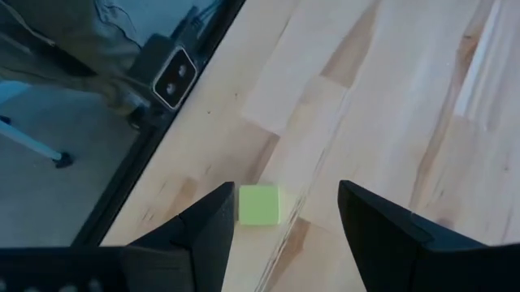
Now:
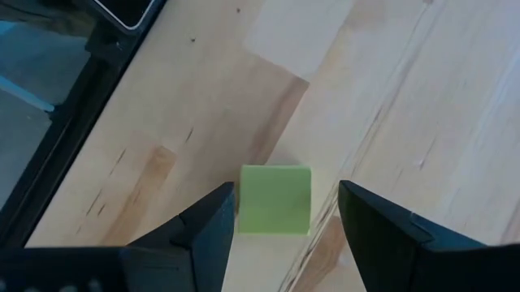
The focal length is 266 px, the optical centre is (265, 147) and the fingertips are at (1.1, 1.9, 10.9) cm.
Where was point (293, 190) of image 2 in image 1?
[270, 197]
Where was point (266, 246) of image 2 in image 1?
[257, 238]
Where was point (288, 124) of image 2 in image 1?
[268, 162]
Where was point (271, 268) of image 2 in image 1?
[261, 252]
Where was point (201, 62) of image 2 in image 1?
[214, 125]
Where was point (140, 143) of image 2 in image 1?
[175, 176]
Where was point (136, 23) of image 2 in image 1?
[175, 104]
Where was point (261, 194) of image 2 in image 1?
[252, 201]
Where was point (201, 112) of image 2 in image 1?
[213, 156]
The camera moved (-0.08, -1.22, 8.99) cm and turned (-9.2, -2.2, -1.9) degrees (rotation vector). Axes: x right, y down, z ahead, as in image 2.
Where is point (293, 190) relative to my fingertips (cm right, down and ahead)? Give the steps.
Match in image 1: (270, 197)
Lens distortion: small
Corrected for the turn = (270, 197) rotated by (9.2, 2.2, 1.9) degrees = (279, 154)
Shift in y = 154 − 190 = -36 px
Pixels from centre = 154 − 147 = 7 px
Depth = (focal length × move down − pixels from centre × move ahead) / shift = (266 × (-1.22) − 7 × 8.99) / (-36) = (-324.52 − 62.93) / (-36) = -387.45 / (-36) = 10.8 cm
Right of the camera = (x − centre x) × depth / focal length = (293 − 265) × 10.8 / 266 = 1.1 cm
Down from the camera = (y − centre y) × depth / focal length = (190 − 147) × 10.8 / 266 = 1.7 cm
Offset = (right, down, depth) − fingertips = (1.1, 1.7, 10.8) − (1.1, 1.9, 10.9) = (0.0, -0.2, -0.1) cm
Between the fingers? yes
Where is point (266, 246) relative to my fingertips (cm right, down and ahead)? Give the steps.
Match in image 1: (257, 238)
Lens distortion: small
Corrected for the turn = (257, 238) rotated by (9.2, 2.2, 1.9) degrees = (265, 192)
Shift in y = 192 − 246 = -54 px
Pixels from centre = 192 − 147 = 45 px
Depth = (focal length × move down − pixels from centre × move ahead) / shift = (266 × (-1.22) − 45 × 8.99) / (-54) = (-324.52 − 404.55) / (-54) = -729.07 / (-54) = 13.5 cm
Right of the camera = (x − centre x) × depth / focal length = (266 − 265) × 13.5 / 266 = 0.1 cm
Down from the camera = (y − centre y) × depth / focal length = (246 − 147) × 13.5 / 266 = 5.0 cm
Offset = (right, down, depth) − fingertips = (0.1, 5.0, 13.5) − (1.1, 1.9, 10.9) = (-1.0, 3.1, 2.6) cm
Between the fingers? no
